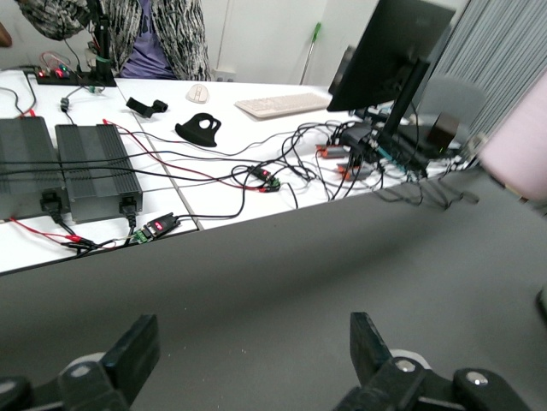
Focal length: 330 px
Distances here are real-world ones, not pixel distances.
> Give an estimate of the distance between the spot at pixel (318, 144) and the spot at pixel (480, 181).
66.1cm
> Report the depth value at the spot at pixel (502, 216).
107.9cm
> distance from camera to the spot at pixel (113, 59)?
136.3cm
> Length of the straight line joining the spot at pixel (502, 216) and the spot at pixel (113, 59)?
158.6cm
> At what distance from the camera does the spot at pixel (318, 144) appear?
109.0cm
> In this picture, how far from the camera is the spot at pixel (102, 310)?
48.3cm
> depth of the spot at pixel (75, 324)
45.7cm
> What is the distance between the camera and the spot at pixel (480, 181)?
124.2cm
